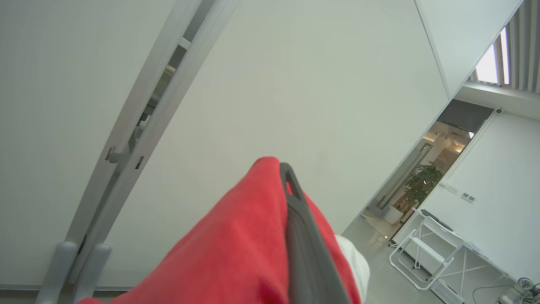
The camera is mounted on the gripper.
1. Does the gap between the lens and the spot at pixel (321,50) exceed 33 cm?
yep
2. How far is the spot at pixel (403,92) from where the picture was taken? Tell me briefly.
Estimated at 63.5 cm.
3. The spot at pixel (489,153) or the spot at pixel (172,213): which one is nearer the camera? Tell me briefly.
The spot at pixel (172,213) is closest.
